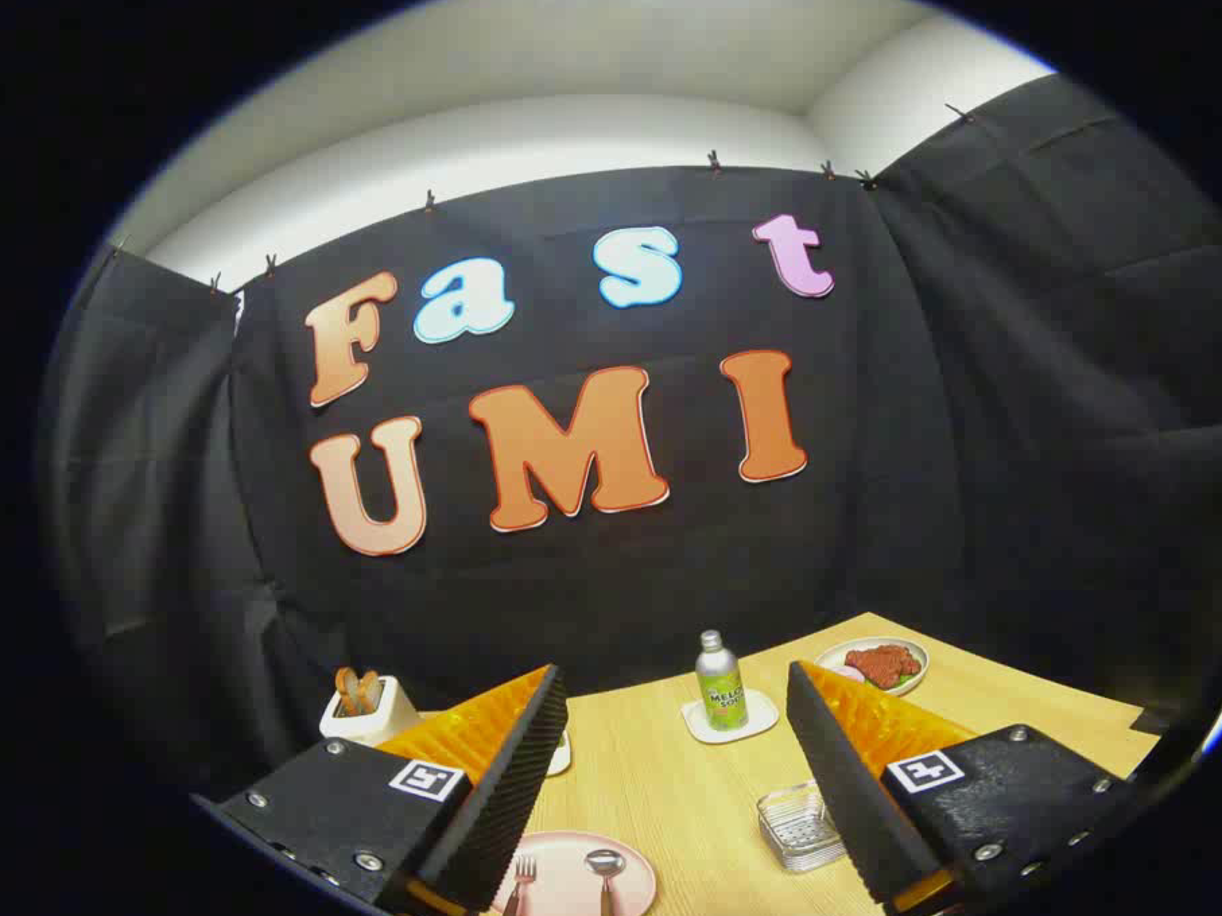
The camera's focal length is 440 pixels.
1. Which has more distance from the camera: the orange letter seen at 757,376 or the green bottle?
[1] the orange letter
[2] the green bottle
1
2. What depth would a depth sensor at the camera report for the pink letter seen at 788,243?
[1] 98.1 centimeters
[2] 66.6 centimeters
1
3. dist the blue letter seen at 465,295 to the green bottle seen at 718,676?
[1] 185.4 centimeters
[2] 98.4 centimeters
2
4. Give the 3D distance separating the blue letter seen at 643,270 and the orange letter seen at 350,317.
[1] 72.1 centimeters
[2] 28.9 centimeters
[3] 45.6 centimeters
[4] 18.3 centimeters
1
